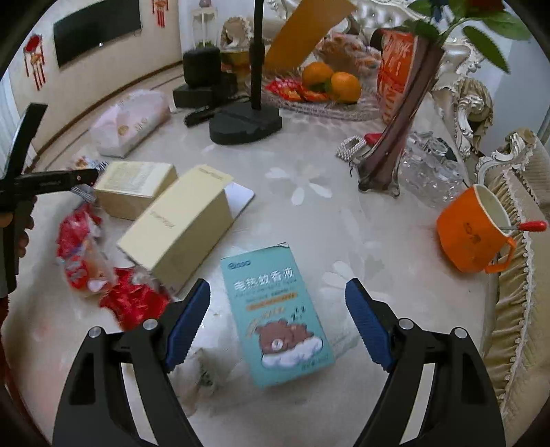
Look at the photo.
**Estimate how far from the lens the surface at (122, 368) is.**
11.2 centimetres

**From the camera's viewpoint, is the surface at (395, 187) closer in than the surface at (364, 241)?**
no

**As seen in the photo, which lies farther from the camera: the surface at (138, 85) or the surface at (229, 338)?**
the surface at (138, 85)

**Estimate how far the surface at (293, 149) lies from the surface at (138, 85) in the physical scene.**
316.7 centimetres

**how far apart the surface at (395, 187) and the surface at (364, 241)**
9.8 centimetres

